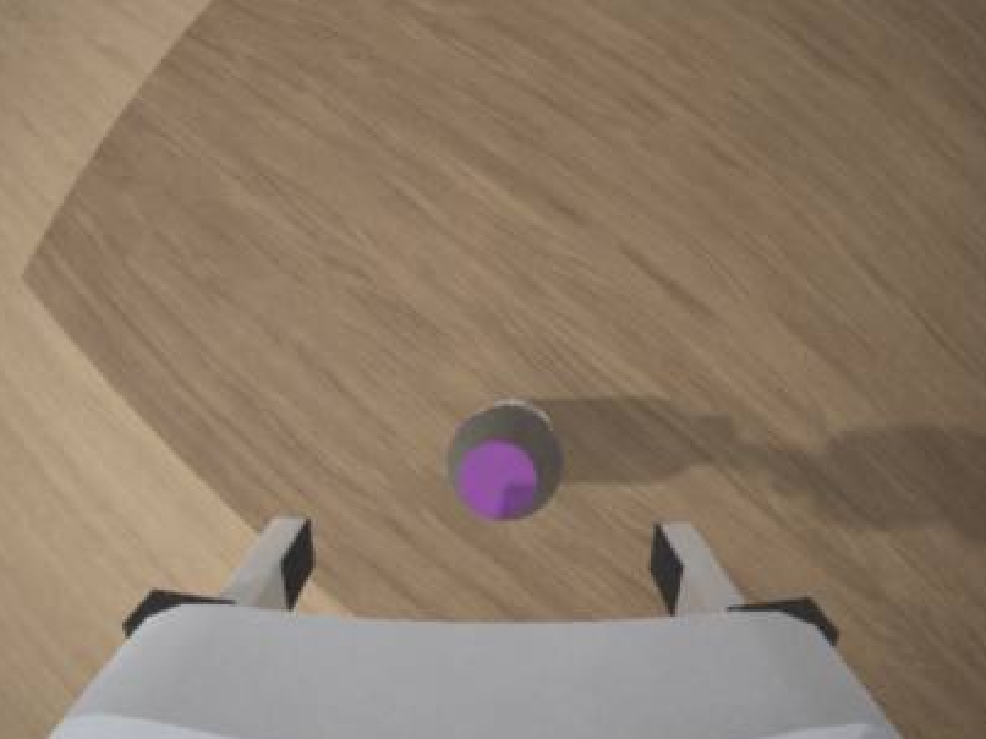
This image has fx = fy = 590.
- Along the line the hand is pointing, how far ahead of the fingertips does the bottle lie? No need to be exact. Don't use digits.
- Seven centimetres
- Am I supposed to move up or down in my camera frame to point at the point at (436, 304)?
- Up
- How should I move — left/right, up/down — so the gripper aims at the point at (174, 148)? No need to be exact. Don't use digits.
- Left by twenty-five centimetres / up by seventeen centimetres
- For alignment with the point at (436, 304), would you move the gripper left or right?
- Left
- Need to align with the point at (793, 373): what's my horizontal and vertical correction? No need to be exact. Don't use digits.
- Right by twenty-one centimetres / up by zero centimetres
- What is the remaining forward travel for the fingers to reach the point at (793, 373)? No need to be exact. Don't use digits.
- Twenty-two centimetres
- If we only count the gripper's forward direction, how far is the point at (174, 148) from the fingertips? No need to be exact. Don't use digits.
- Thirty centimetres
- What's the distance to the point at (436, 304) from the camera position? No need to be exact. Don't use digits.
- Forty centimetres
